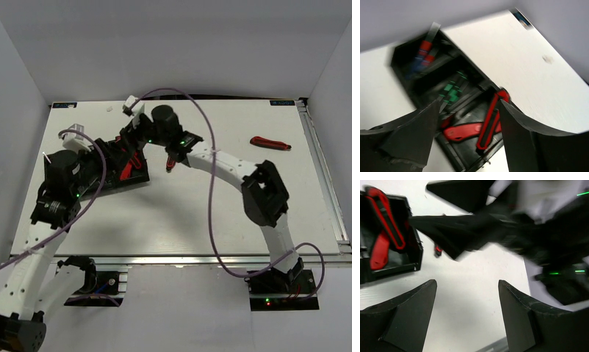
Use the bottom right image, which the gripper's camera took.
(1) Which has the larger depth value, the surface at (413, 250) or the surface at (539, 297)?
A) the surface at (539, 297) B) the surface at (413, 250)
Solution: A
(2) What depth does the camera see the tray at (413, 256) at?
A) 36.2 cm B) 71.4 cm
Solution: A
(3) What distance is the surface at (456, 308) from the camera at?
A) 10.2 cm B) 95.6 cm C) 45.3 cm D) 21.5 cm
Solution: C
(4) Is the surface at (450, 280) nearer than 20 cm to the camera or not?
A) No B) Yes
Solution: A
